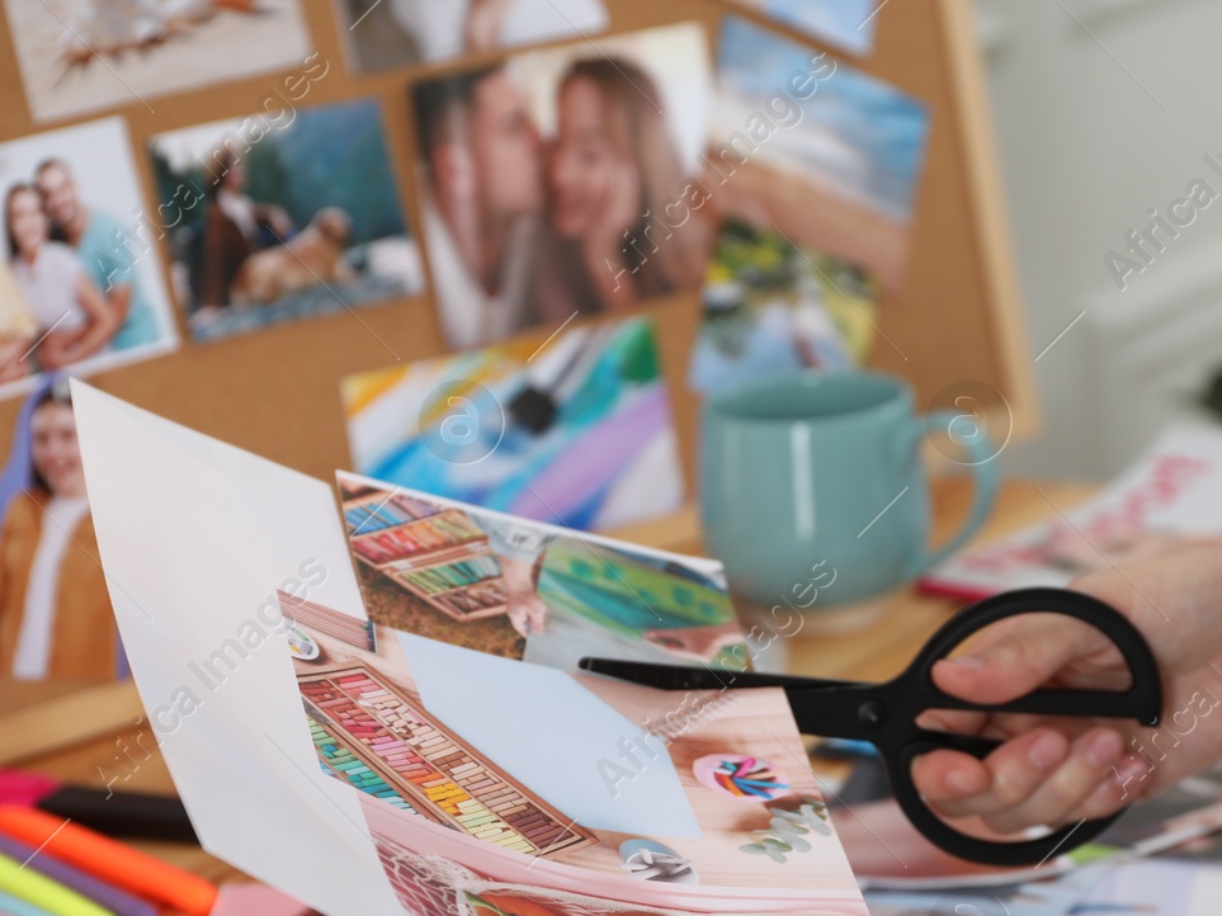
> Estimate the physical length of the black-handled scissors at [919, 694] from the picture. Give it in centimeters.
19.5
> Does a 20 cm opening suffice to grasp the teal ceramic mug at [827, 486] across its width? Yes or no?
yes
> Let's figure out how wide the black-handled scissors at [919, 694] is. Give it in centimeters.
7.9
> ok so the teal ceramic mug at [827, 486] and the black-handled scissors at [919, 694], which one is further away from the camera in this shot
teal ceramic mug
